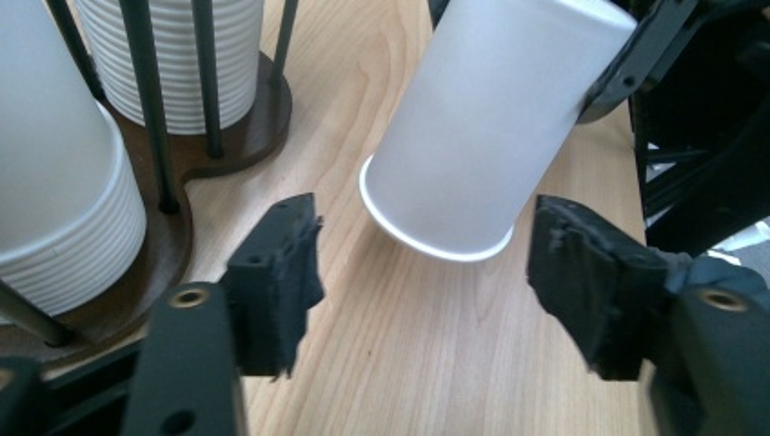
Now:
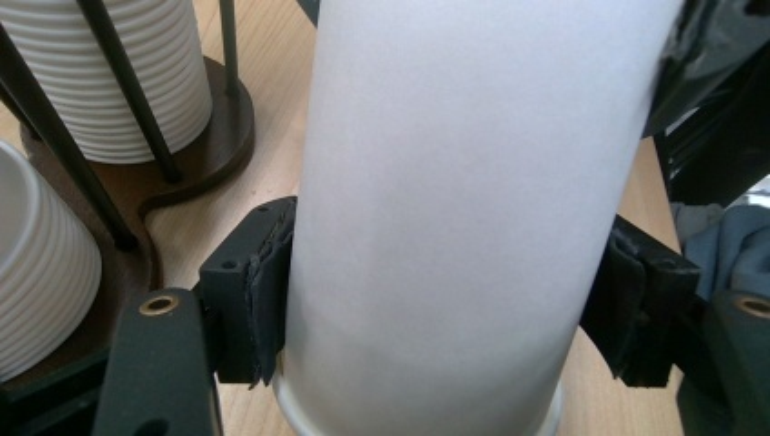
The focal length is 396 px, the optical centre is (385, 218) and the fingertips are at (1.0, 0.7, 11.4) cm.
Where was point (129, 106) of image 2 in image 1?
[201, 82]
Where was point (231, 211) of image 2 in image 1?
[262, 192]
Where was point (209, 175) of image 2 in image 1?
[246, 156]
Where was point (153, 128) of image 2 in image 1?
[214, 106]
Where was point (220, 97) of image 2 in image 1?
[263, 85]
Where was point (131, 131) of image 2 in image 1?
[193, 105]
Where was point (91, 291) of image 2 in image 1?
[136, 248]
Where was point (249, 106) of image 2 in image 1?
[289, 98]
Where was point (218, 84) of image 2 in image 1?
[263, 74]
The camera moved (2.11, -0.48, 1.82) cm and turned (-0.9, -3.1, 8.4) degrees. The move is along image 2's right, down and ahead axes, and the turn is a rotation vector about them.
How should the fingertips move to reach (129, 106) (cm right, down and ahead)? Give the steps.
Same point in image 1: (201, 82)
Lens distortion: small
With the camera's turn undone = (201, 82) rotated by (0.9, 3.1, -8.4) degrees = (208, 105)
Disparity in x = 208 - 129 = 79 px
Pixels from centre = 208 - 385 = -177 px
Depth = (focal length * move right - pixels from centre * move ahead) / disparity = (396 * 2.11 - (-177) * 1.82) / 79 = (835.56 - (-322.14)) / 79 = 1157.7 / 79 = 14.7 cm
Right of the camera = (x - centre x) * depth / focal length = (129 - 385) * 14.7 / 396 = -9.5 cm
Down from the camera = (y - centre y) * depth / focal length = (106 - 218) * 14.7 / 396 = -4.2 cm
From the fingertips = (right, down, depth) - fingertips = (-9.5, -4.2, 14.7) - (1.0, 0.7, 11.4) = (-10.5, -4.9, 3.3) cm
Between the fingers? no
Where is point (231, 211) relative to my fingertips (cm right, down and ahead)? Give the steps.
Same point in image 1: (262, 192)
Lens distortion: small
With the camera's turn undone = (262, 192) rotated by (0.9, 3.1, -8.4) degrees = (282, 203)
Disparity in x = 282 - 231 = 51 px
Pixels from centre = 282 - 385 = -103 px
Depth = (focal length * move right - pixels from centre * move ahead) / disparity = (396 * 2.11 - (-103) * 1.82) / 51 = (835.56 - (-187.46)) / 51 = 1023.02 / 51 = 20.1 cm
Right of the camera = (x - centre x) * depth / focal length = (231 - 385) * 20.1 / 396 = -7.8 cm
Down from the camera = (y - centre y) * depth / focal length = (211 - 218) * 20.1 / 396 = -0.4 cm
From the fingertips = (right, down, depth) - fingertips = (-7.8, -0.4, 20.1) - (1.0, 0.7, 11.4) = (-8.8, -1.1, 8.7) cm
Between the fingers? no
